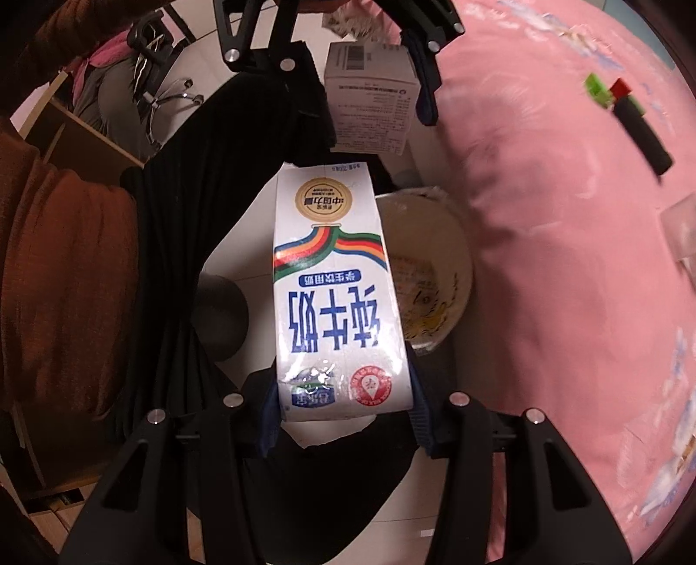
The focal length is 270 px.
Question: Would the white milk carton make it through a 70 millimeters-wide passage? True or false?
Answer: True.

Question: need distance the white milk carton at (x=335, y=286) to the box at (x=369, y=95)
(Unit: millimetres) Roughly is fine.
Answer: 89 millimeters.

